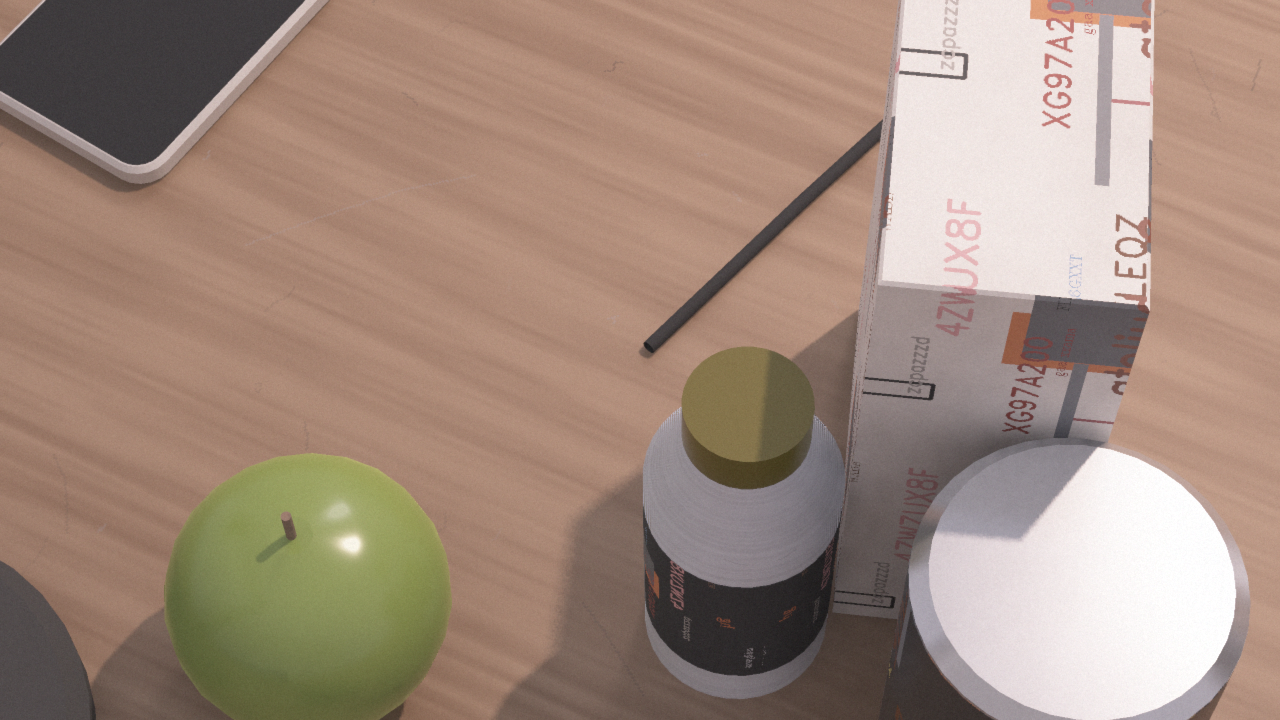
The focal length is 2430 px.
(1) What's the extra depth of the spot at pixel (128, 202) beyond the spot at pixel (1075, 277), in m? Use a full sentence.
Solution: With the spot at pixel (1075, 277) set to zero depth, the spot at pixel (128, 202) sits at 0.208 metres.
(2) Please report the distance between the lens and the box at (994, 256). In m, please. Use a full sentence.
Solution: The distance between the camera and the box at (994, 256) comes out to 0.507 metres.
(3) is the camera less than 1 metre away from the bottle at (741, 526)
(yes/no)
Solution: Yes
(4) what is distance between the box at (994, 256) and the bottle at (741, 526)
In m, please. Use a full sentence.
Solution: Between the box at (994, 256) and the bottle at (741, 526), the distance is 0.093 metres.
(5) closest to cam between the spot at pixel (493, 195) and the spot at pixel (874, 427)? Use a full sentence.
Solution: Looking at the spot at pixel (493, 195) and the spot at pixel (874, 427), what sits nearer the lens is the spot at pixel (874, 427).
